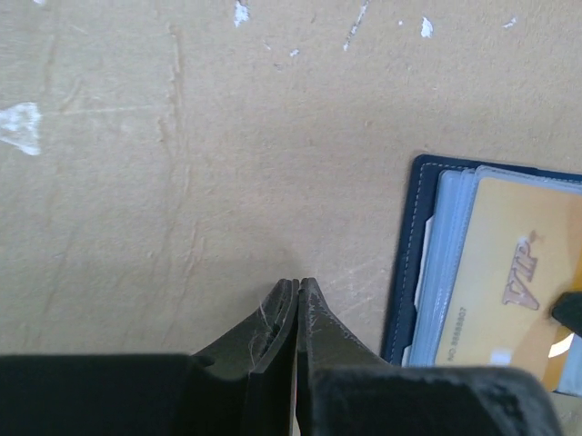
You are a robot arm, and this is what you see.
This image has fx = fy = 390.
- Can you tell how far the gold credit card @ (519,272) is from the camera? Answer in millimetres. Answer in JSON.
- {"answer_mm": 154}
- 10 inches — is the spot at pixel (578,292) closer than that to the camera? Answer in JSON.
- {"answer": true}
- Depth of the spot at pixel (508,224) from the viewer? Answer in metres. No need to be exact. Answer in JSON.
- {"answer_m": 0.15}
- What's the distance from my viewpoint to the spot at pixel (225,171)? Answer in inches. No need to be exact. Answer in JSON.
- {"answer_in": 6}
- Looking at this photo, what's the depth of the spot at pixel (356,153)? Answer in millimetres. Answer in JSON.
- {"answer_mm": 154}
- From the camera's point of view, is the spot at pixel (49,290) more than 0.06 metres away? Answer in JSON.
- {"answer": true}
